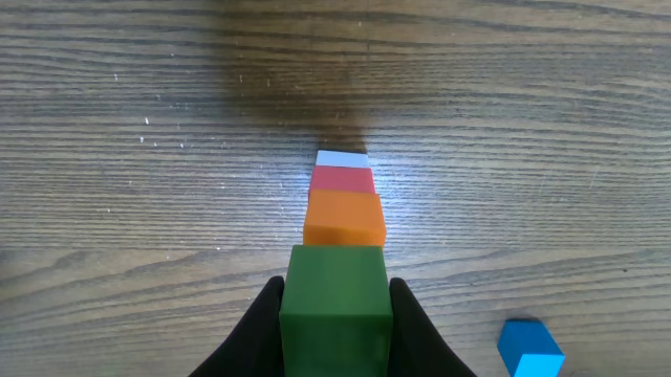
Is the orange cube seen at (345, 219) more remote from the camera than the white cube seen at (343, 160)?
no
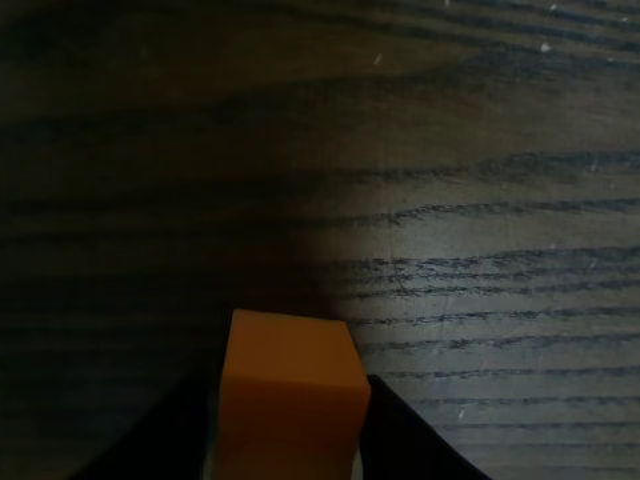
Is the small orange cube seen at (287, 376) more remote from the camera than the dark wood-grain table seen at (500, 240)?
no
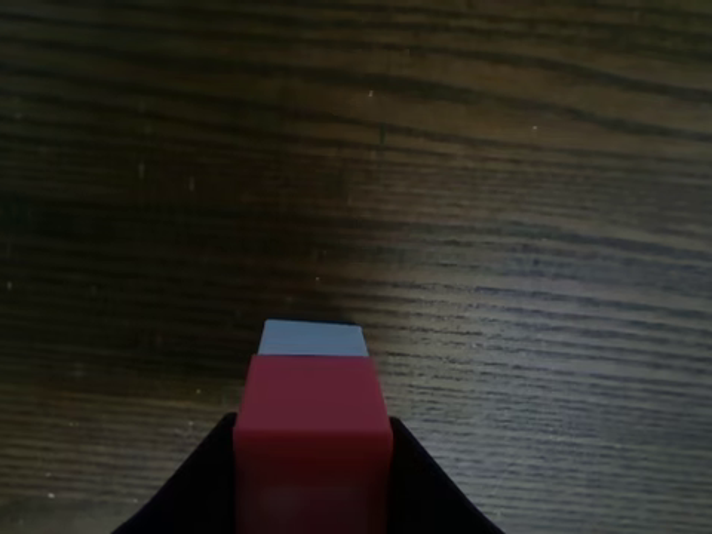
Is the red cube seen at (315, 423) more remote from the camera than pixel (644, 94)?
no
